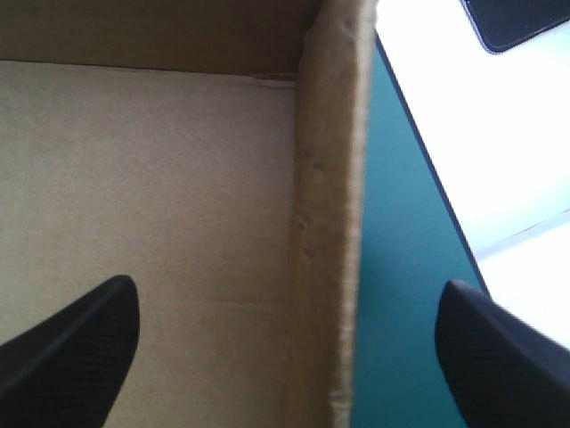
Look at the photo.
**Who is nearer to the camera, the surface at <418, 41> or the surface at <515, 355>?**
surface at <515, 355>

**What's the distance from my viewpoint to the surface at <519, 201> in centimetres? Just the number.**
20.1

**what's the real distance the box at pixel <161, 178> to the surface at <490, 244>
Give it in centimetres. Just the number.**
15.0

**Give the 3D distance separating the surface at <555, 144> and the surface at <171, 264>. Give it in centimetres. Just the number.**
17.9

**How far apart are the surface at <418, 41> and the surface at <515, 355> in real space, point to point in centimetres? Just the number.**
15.3

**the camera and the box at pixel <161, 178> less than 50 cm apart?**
yes

